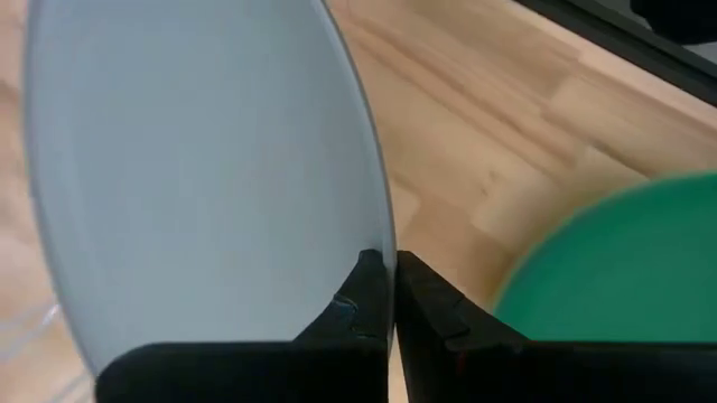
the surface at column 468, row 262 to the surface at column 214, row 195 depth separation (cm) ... 12
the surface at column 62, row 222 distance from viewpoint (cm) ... 19
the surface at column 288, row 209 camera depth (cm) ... 13
